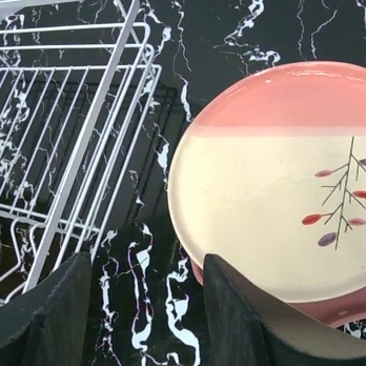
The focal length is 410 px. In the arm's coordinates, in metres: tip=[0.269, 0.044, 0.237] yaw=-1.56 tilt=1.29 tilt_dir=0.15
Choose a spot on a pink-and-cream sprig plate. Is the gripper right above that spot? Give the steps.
Pink-and-cream sprig plate: pixel (304, 184)
Going straight down, the gripper lands at: (270, 325)
Gap right in the picture ≈ 0.046 m
Gap up in the picture ≈ 0.102 m
Picture right, in the arm's axes = (cos(yaw), sin(yaw)) = (cos(-1.56), sin(-1.56)) = (0.011, -1.000)
Picture up, in the arm's axes = (-sin(yaw), cos(yaw)) = (1.000, 0.011)
Move = gap right × picture right + gap up × picture up = 0.046 × (0.011, -1.000) + 0.102 × (1.000, 0.011) = (0.103, -0.045) m
Goal = tip + move = (0.269, 0.044) + (0.103, -0.045) = (0.372, -0.001) m
Distance to move = √(0.103² + (-0.045)²) = 0.112 m
Lined up (within 0.02 m)? 0.112 ≥ 0.02, so no
